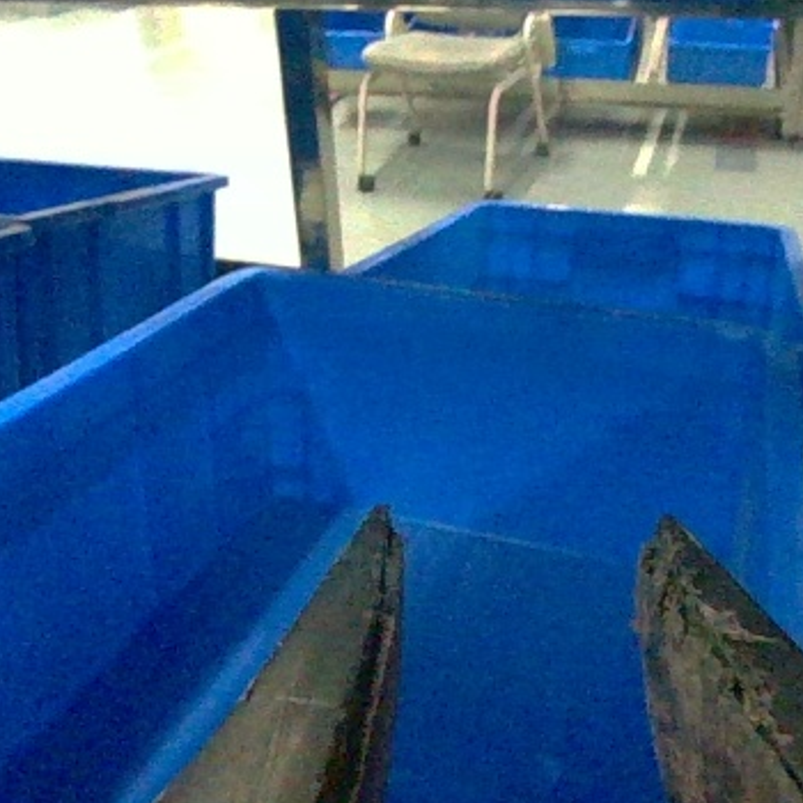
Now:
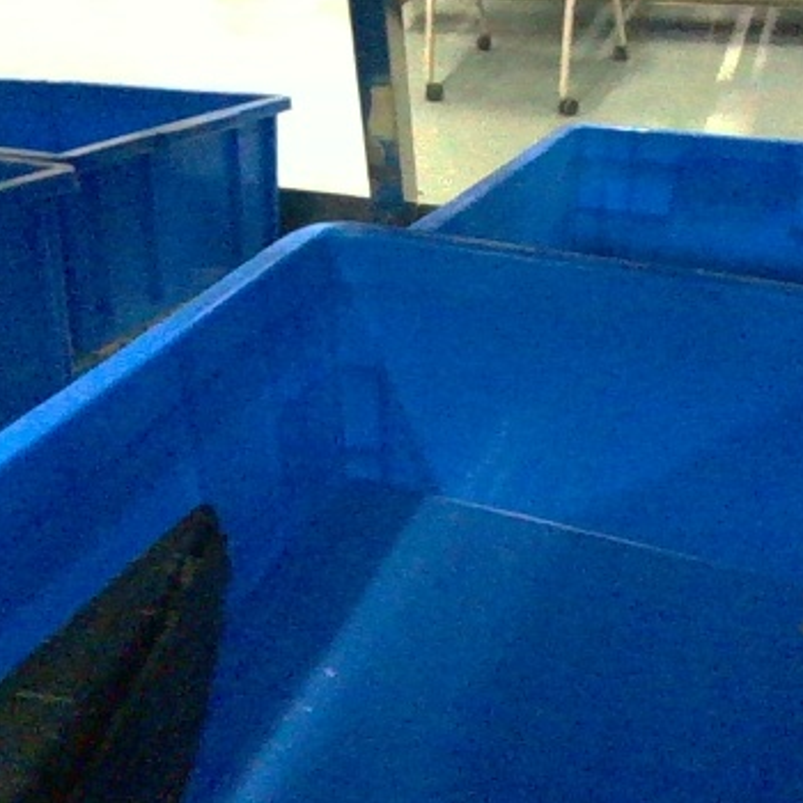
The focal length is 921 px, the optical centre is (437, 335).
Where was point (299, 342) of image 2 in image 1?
[231, 367]
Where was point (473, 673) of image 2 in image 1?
hidden
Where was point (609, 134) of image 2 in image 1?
[513, 209]
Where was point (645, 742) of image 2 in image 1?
[522, 693]
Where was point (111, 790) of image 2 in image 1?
on the gripper
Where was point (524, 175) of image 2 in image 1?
[434, 240]
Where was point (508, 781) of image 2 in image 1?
[404, 725]
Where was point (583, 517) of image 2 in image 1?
[478, 522]
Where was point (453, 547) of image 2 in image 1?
hidden
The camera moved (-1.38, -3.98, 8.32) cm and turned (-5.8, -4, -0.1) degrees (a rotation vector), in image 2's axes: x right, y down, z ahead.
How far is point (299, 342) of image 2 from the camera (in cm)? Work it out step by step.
Match in image 1: (231, 367)
Lens distortion: small
Without the rotation = (231, 367) rotated by (5.8, 4, 0.1) degrees = (297, 274)
Parallax in y = 274 - 342 = -68 px
Pixels from centre = 274 - 335 = -61 px
Depth = (focal length * move down - pixels from centre * move ahead) / parallax = (921 * (-3.98) - (-61) * 8.32) / (-68) = (-3665.58 - (-507.52)) / (-68) = -3158.06 / (-68) = 46.4 cm
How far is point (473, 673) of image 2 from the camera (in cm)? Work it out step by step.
Match in image 1: hidden, so can't triangulate
Estimated depth: about 42.4 cm
